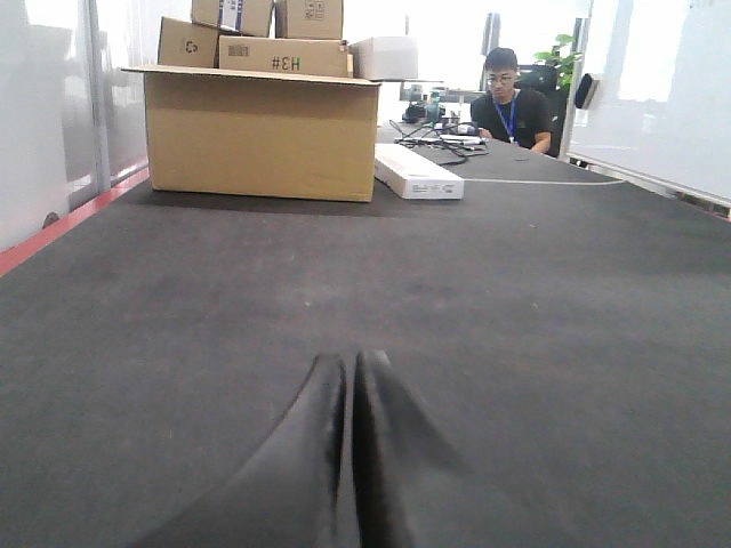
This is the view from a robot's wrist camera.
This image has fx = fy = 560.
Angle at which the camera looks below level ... 20 deg
